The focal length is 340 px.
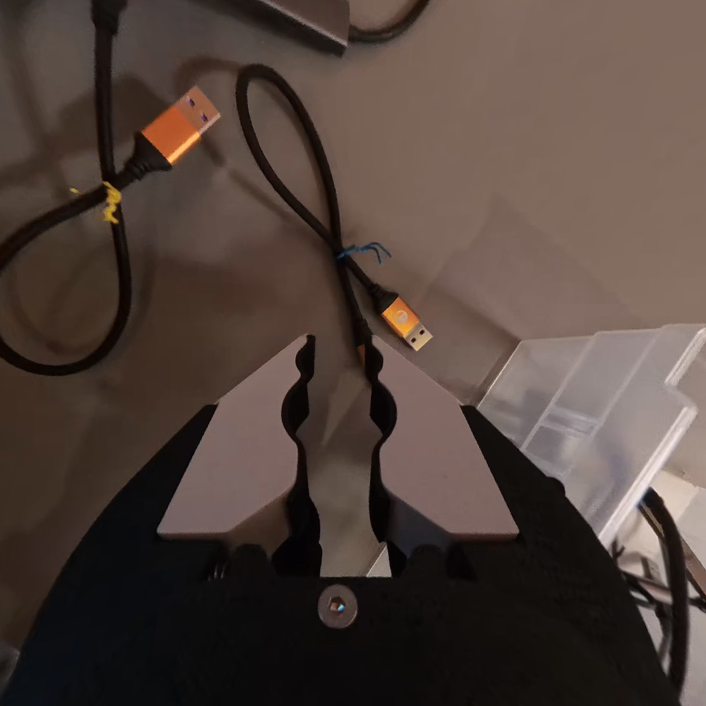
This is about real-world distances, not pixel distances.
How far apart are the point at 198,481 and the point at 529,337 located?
19.7 cm

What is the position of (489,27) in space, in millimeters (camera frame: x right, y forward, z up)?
(68, 185, 164)

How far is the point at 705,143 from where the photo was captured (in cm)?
22.2

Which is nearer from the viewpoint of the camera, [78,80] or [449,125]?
[78,80]

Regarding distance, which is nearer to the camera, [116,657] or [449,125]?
[116,657]

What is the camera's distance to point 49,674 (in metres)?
0.043

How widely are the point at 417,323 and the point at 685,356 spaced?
10.1 centimetres

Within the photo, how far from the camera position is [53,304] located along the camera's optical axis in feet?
0.488

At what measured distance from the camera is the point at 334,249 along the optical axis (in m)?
0.171

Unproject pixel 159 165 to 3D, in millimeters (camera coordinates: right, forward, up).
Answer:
(-75, 132, 71)

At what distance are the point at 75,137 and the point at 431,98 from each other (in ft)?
0.543

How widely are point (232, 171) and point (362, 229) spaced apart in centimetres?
6.7

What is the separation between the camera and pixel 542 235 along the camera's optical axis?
20.3cm

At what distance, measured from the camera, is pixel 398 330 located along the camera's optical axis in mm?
181

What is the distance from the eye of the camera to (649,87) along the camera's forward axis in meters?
0.210

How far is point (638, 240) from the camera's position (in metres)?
0.218

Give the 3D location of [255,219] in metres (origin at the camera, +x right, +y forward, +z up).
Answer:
(-0.047, 0.166, 0.064)

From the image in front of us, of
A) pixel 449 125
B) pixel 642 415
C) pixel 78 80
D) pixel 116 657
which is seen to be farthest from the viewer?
pixel 449 125

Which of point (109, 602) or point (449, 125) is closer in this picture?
point (109, 602)

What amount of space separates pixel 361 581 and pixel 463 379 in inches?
6.39

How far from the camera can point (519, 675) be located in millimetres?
42

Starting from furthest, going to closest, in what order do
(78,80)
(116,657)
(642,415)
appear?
(78,80), (642,415), (116,657)

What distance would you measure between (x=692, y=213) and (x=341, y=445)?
259 mm
